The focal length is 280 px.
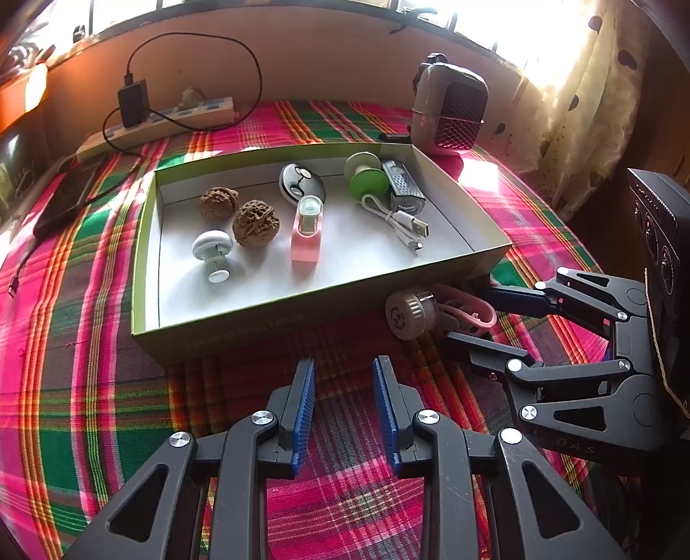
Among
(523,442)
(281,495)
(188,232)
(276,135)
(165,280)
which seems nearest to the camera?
(523,442)

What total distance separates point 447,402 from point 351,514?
7.8 cm

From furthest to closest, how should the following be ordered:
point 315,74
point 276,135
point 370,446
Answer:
1. point 315,74
2. point 276,135
3. point 370,446

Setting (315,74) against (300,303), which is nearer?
(300,303)

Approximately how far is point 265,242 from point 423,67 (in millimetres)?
311

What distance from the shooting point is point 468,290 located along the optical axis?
0.186 metres

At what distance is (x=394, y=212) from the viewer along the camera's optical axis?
21.7 centimetres

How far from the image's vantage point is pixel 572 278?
0.454 ft

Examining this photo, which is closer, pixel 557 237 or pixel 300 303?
pixel 300 303

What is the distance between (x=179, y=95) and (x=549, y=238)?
0.603 meters

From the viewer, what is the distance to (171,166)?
0.556ft

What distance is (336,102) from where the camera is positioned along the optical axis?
44.7cm

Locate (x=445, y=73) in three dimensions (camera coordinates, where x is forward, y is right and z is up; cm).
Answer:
(24.3, 11.8, 24.6)

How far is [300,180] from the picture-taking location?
0.200 metres

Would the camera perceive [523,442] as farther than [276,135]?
No

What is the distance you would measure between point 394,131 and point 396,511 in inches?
17.71

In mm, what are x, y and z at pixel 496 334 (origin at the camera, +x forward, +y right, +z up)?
(167, 105, -36)

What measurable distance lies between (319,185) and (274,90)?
0.348 m

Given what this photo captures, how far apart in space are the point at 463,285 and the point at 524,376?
3.81 inches

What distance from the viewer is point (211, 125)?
30.6 cm

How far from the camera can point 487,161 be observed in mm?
390

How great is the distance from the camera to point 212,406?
0.111 metres

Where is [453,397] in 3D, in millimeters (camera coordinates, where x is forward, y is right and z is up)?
(135, 60, -65)
